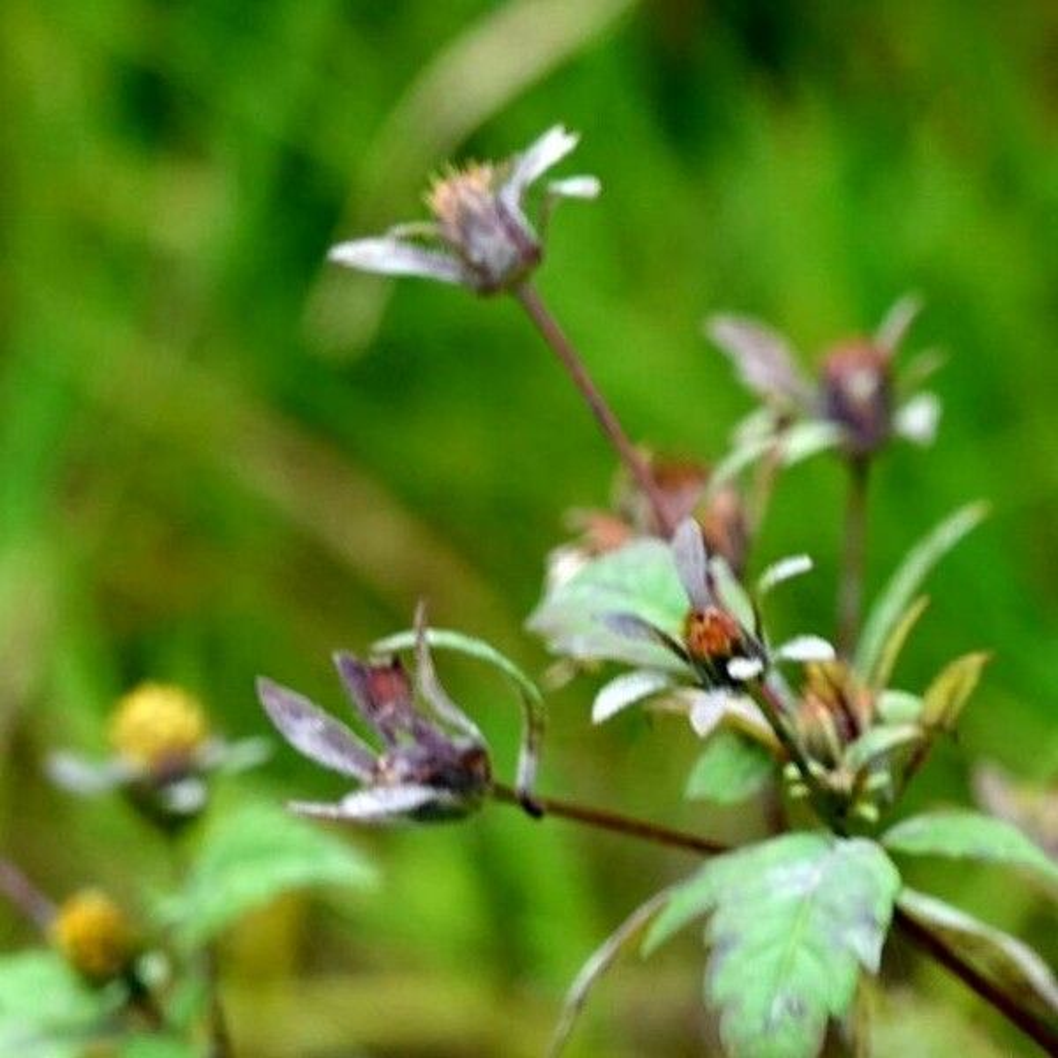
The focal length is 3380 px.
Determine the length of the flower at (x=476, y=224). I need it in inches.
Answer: I'd put the flower at (x=476, y=224) at 0.9 inches.
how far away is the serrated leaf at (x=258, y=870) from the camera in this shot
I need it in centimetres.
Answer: Roughly 30.4 centimetres.
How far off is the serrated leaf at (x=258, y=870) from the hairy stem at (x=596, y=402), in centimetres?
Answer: I get 5.5 centimetres.
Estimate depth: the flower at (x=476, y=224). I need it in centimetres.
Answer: It's 28.4 centimetres away.
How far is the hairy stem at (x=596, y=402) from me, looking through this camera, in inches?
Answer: Approximately 11.1 inches.
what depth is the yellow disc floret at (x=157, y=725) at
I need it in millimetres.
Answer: I'd estimate 315 millimetres.
